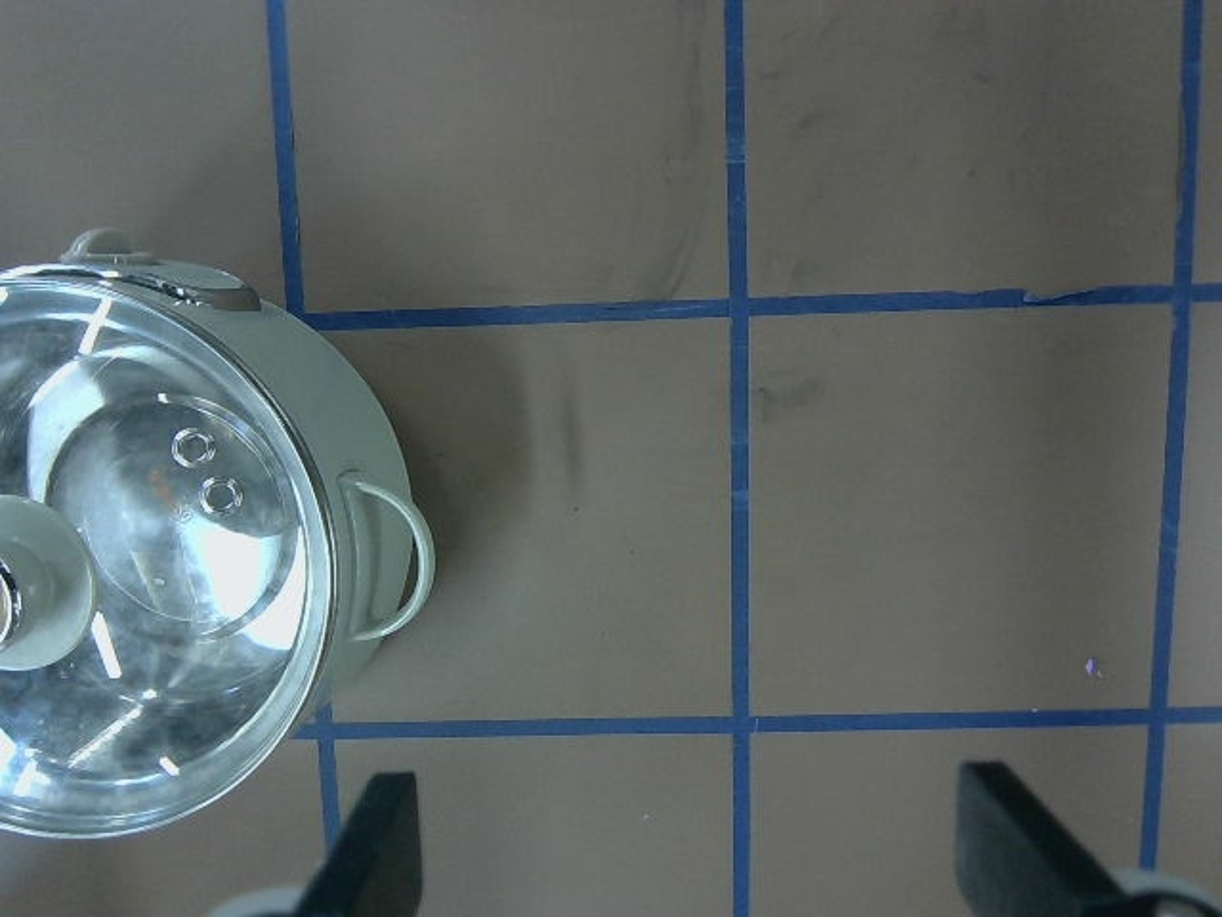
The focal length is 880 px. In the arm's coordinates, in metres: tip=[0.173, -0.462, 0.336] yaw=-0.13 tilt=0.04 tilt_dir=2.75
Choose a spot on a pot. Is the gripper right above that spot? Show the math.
Pot: pixel (371, 480)
Going straight down, the gripper lands at: (663, 512)
Error right in the picture ≈ -0.128 m
Error up in the picture ≈ 0.033 m
Picture right, in the arm's axes = (cos(yaw), sin(yaw)) = (cos(-0.13), sin(-0.13)) = (0.992, -0.130)
Picture up, in the arm's axes = (-sin(yaw), cos(yaw)) = (0.130, 0.992)
Move = error right · picture right + error up · picture up = -0.128 · (0.992, -0.130) + 0.033 · (0.130, 0.992) = (-0.123, 0.049) m
New position = tip + move = (0.173, -0.462) + (-0.123, 0.049) = (0.050, -0.413) m
Distance to move = √((-0.123)² + 0.049²) = 0.132 m
Lined up (within 0.02 m)? 0.132 ≥ 0.02, so no
